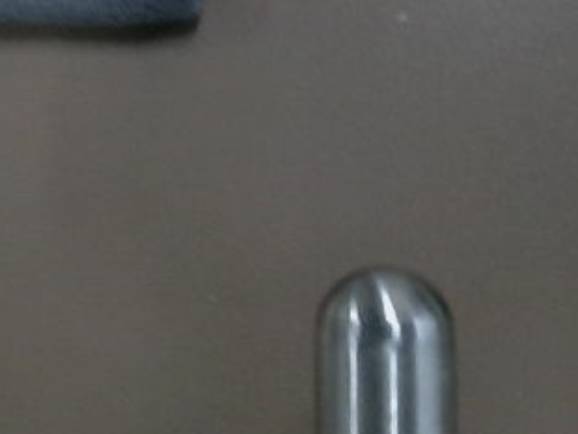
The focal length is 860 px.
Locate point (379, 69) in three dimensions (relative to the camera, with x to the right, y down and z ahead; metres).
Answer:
(0.027, -0.044, 0.255)

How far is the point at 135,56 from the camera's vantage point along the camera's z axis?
263mm

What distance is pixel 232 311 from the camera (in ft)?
0.834

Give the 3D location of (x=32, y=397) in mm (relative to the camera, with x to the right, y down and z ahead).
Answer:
(-76, 53, 259)

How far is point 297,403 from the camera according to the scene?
0.250 m

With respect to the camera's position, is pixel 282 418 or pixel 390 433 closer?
pixel 390 433

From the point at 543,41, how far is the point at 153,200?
0.409 ft

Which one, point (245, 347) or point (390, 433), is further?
point (245, 347)

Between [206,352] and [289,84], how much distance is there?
0.083 m

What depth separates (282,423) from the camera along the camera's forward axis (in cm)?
25.0

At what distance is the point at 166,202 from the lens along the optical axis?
0.849 feet

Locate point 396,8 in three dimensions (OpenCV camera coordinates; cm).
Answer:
(3.2, -6.3, 25.6)

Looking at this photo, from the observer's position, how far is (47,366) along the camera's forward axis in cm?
25.9

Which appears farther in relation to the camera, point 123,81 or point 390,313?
point 123,81

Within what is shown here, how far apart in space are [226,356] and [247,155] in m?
0.060

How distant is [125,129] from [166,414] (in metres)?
0.086

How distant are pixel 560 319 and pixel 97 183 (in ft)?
0.464

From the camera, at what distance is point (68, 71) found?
265mm

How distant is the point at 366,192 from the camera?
25.3 cm

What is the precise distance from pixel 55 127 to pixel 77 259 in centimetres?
4.1

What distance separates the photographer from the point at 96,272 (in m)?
0.259
